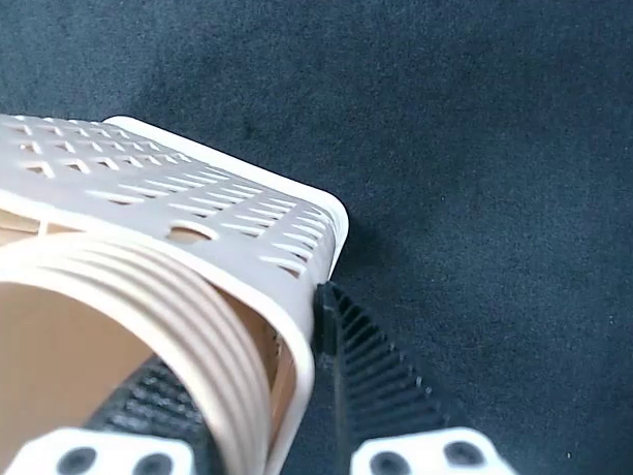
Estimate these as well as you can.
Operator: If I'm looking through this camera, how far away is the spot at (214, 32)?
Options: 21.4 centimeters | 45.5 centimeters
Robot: 21.4 centimeters
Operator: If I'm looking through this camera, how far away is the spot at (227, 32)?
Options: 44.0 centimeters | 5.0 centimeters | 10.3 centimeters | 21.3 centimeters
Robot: 21.3 centimeters
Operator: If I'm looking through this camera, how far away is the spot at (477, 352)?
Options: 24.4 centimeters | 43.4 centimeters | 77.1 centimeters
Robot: 24.4 centimeters
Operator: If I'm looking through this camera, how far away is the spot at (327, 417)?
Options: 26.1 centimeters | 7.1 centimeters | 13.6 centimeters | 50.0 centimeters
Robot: 26.1 centimeters
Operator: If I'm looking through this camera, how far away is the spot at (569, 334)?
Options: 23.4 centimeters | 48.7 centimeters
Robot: 23.4 centimeters
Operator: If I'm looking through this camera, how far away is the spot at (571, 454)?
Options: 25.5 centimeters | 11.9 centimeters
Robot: 25.5 centimeters
